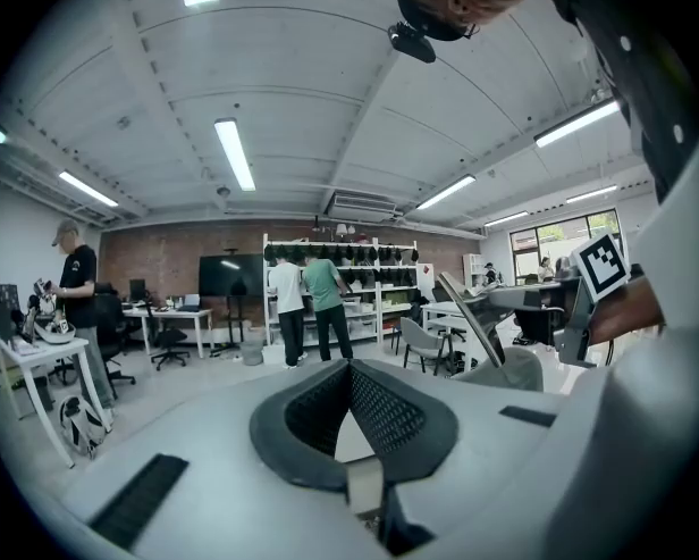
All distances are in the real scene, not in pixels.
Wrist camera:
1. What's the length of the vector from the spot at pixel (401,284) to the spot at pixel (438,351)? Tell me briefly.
Estimated: 2.13 m.
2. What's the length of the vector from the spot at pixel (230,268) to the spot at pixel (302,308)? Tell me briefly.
Estimated: 1.52 m.
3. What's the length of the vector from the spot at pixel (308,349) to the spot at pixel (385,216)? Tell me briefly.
Estimated: 3.08 m.
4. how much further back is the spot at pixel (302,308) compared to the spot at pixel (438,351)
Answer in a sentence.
The spot at pixel (302,308) is farther by 0.89 m.
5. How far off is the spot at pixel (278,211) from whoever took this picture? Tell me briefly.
Close to 3.11 m.
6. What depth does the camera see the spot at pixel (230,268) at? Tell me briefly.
Maybe 2.57 m.
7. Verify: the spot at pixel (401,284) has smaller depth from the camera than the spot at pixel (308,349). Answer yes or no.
no
